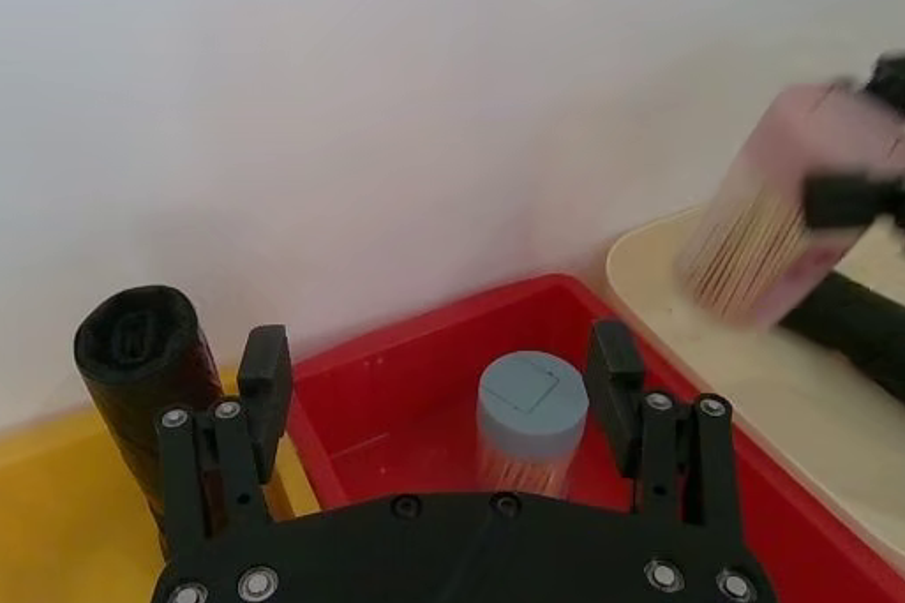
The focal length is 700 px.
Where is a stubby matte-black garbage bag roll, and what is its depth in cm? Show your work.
Position in the image: (142, 351)
Edges: (107, 424), (215, 369)
Apparent span = √((215 - 107)² + (424 - 369)²) = 121 px
Physical span ≈ 4.0 cm
Distance = focal length · physical span / apparent span = 700 · 4.0 / 121 = 23.1 cm
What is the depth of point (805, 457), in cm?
40.0
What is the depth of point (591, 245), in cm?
41.5
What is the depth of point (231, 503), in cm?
13.2
